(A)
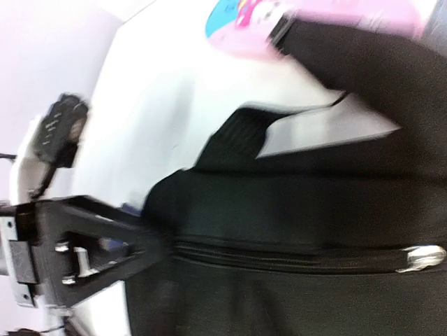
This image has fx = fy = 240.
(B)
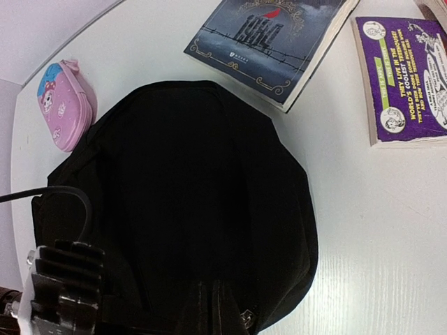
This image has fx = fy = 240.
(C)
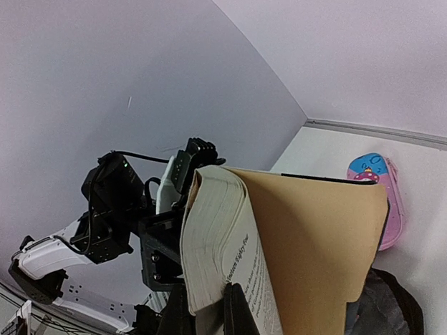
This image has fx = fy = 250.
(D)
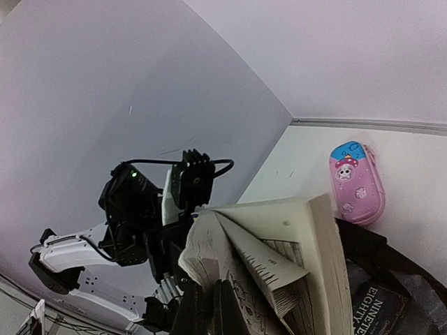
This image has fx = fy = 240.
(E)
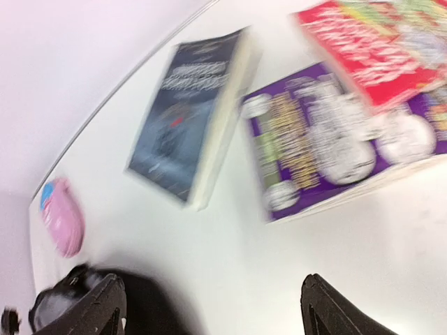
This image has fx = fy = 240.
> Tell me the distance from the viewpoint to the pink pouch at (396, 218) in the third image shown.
0.368m.
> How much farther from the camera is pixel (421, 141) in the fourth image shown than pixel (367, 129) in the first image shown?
0.256m.
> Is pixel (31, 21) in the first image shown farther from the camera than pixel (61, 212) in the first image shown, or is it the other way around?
Pixel (31, 21) in the first image shown.
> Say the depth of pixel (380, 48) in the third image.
0.386m.
